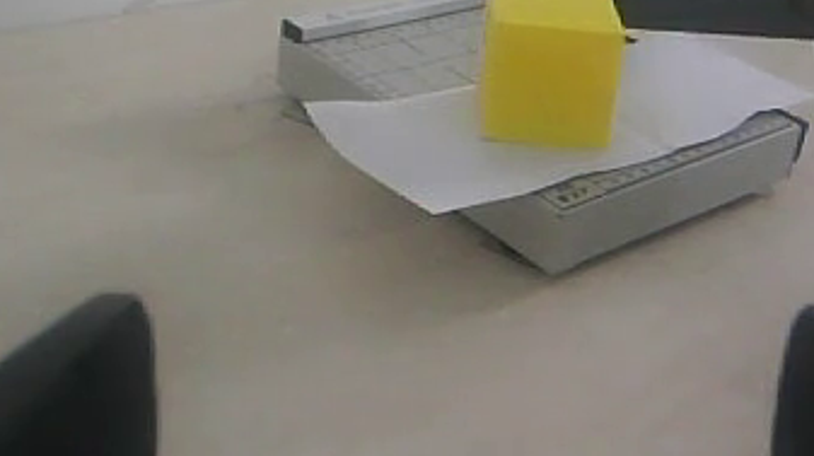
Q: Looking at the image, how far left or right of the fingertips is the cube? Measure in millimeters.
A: 42 millimeters right, roughly.
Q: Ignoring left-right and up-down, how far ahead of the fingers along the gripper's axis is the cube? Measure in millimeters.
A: That'd be 406 millimeters.
